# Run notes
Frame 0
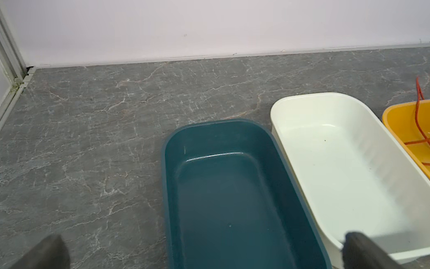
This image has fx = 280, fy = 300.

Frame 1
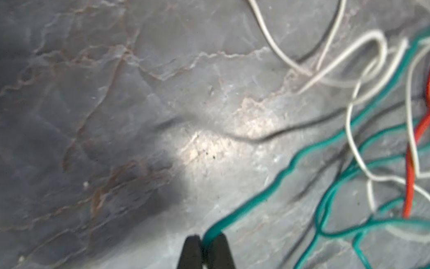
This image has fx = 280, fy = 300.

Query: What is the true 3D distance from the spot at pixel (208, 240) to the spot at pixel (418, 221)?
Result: about 15.1 cm
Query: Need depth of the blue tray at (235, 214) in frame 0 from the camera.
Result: about 40.3 cm
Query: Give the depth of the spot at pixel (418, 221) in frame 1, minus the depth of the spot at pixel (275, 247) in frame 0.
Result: -19.7 cm
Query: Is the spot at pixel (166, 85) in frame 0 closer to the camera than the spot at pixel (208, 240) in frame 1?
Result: no
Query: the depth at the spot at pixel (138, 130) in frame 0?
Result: about 50.0 cm
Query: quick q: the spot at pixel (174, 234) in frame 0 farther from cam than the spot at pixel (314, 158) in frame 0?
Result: no
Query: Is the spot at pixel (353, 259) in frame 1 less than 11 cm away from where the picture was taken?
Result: no
